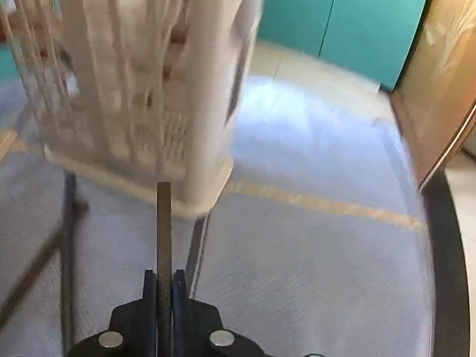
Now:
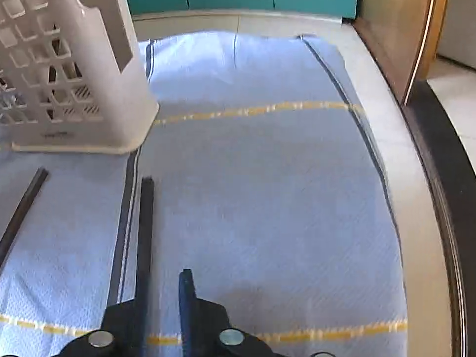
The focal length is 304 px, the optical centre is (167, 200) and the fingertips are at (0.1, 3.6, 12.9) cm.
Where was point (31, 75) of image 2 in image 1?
[111, 85]
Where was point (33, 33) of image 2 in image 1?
[142, 38]
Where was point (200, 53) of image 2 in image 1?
[281, 113]
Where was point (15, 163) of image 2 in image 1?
[46, 176]
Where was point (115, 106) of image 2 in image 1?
[207, 161]
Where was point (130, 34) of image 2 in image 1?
[244, 76]
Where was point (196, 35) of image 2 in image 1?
[276, 88]
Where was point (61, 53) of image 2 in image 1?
[171, 75]
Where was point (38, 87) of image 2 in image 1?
[114, 102]
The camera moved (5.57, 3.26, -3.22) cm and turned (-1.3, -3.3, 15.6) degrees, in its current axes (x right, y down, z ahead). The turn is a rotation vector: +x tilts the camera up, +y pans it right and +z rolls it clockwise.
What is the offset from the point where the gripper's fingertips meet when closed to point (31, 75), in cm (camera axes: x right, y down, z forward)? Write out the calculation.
Same point in image 1: (111, 85)
Lens distortion: too large to triangulate
Estimated depth ≈ 17.2 cm
Right of the camera ≈ -8.9 cm
Down from the camera ≈ -8.2 cm
From the fingertips = (right, down, depth) - fingertips = (-8.9, -8.2, 17.2) - (0.1, 3.6, 12.9) = (-9.0, -11.8, 4.3) cm
Between the fingers? no
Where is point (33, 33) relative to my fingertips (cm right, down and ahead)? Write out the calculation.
Same point in image 1: (142, 38)
Lens distortion: too large to triangulate
Estimated depth ≈ 14.3 cm
Right of the camera ≈ -7.7 cm
Down from the camera ≈ -9.6 cm
From the fingertips = (right, down, depth) - fingertips = (-7.7, -9.6, 14.3) - (0.1, 3.6, 12.9) = (-7.8, -13.2, 1.4) cm
Between the fingers? no
